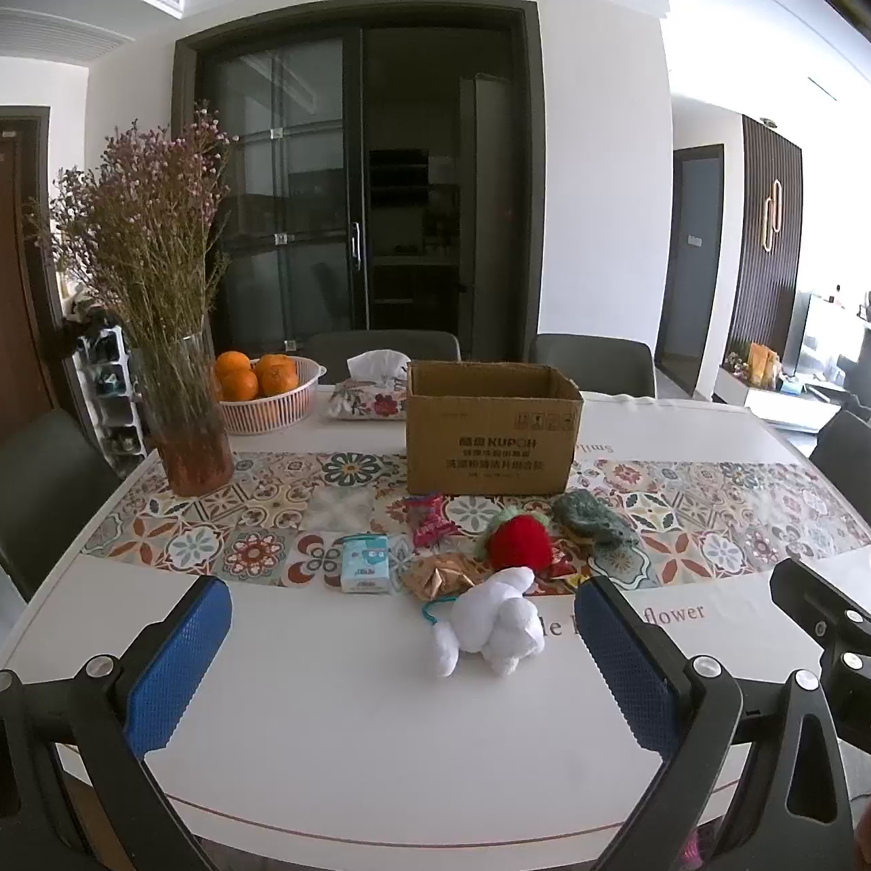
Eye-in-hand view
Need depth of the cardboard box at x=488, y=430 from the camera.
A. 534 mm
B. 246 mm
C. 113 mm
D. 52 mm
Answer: A
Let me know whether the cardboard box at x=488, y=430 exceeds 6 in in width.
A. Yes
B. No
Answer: A
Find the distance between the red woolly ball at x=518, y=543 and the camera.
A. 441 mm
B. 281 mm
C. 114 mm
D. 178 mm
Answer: A
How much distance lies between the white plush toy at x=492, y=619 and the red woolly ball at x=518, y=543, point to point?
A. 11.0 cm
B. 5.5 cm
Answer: A
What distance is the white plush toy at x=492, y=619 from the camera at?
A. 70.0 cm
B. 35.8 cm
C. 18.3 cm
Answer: B
